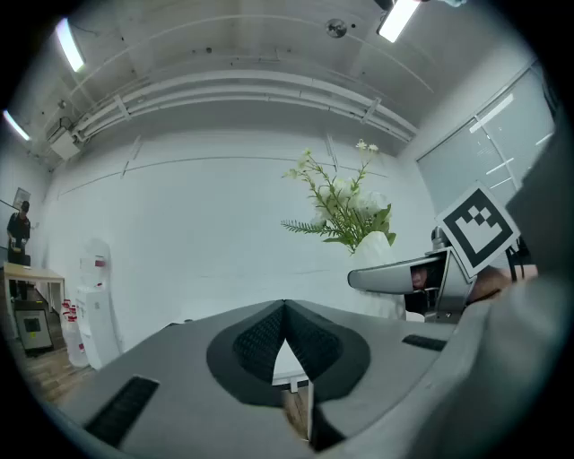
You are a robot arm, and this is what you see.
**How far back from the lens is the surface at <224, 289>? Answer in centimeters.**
About 106.3 centimeters.

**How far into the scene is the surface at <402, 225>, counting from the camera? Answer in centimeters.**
About 173.6 centimeters.

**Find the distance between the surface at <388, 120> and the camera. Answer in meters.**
About 1.509 meters.

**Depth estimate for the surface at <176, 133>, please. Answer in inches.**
About 53.2 inches.

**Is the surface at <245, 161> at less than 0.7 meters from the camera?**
No.

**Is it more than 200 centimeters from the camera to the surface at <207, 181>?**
No.

